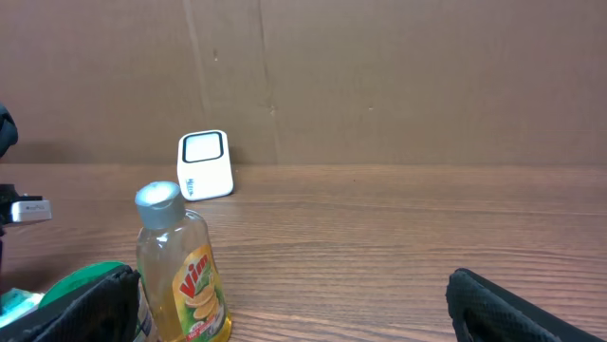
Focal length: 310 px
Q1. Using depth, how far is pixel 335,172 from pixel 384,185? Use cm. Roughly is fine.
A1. Approximately 10 centimetres.

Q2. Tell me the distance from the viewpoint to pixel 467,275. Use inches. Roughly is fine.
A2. Approximately 3 inches.

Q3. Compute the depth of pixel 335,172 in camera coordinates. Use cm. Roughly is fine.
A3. Approximately 60 centimetres.

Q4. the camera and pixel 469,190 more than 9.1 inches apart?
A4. Yes.

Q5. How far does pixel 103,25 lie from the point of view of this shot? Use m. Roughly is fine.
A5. Approximately 0.61 metres.

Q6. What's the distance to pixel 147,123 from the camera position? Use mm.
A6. Approximately 687 millimetres.

